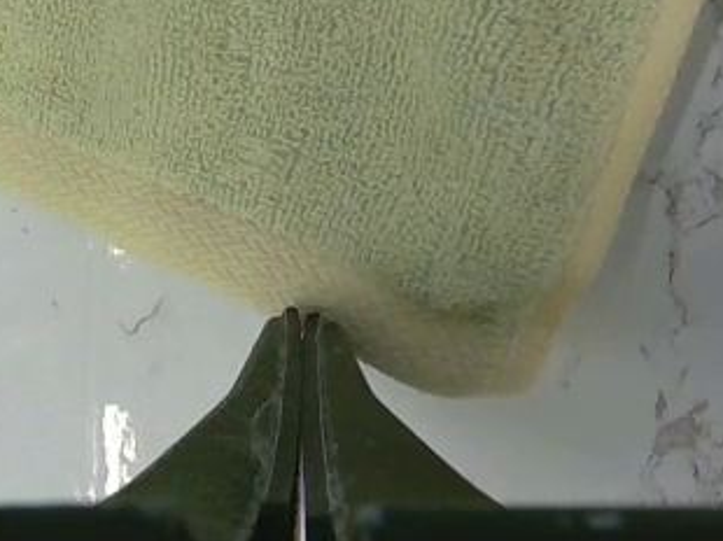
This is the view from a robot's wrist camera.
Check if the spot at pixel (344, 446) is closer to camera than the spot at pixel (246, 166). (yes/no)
Yes.
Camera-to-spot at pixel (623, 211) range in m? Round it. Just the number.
0.14
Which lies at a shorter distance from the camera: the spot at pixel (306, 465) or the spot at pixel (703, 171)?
spot at pixel (306, 465)
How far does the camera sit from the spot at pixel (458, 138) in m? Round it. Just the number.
0.14
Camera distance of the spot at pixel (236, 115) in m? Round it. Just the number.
0.15
